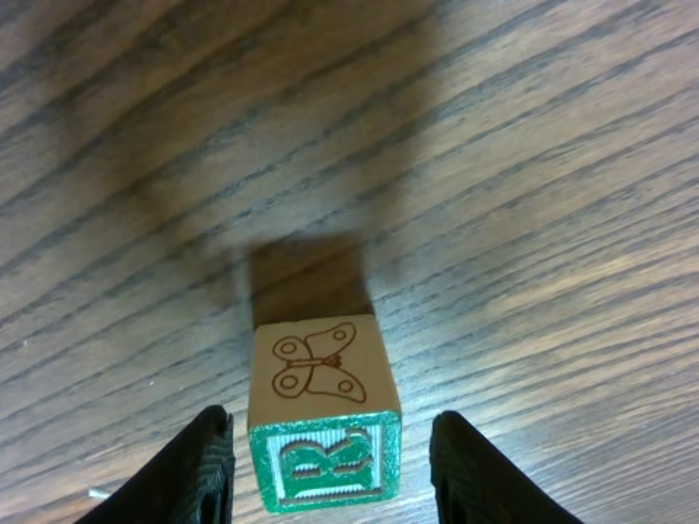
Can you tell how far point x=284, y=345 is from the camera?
10.7 cm
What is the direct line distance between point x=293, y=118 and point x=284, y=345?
4.9 cm
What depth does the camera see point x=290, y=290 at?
11.0 cm
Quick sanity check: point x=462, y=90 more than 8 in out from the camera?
no
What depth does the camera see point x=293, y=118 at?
9.0 cm
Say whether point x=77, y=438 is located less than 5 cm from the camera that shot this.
no
